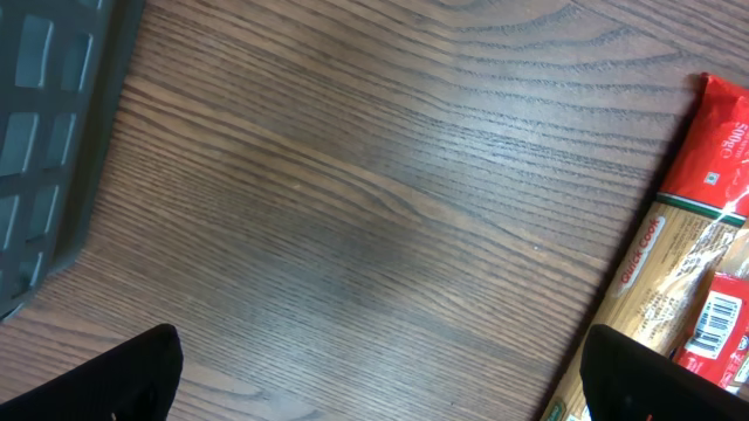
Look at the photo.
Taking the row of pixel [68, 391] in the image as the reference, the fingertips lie above it.
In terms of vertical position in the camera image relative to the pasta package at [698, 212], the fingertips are further down.
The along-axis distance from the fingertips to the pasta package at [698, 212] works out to 103 millimetres.
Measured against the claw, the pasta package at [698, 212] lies right.
